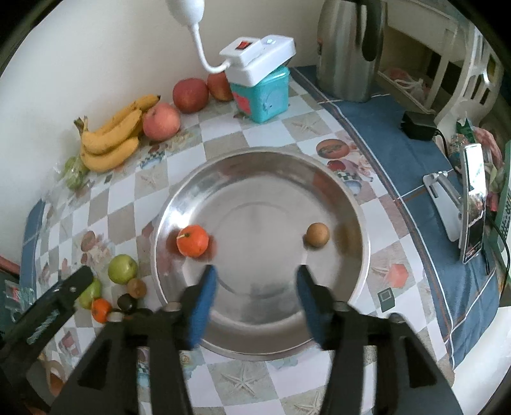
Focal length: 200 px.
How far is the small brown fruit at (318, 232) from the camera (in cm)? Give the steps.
Physical size ≈ 2.6 cm
Opposite edges: (313, 246), (322, 223)
Size in the image = √((322 - 313)² + (246 - 223)²) = 25 px
Distance from the camera = focal length × physical size / size in the image = 200 × 2.6 / 25 = 20.8 cm
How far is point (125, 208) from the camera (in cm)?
26.3
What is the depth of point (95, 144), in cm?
26.5
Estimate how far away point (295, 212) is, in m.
0.223
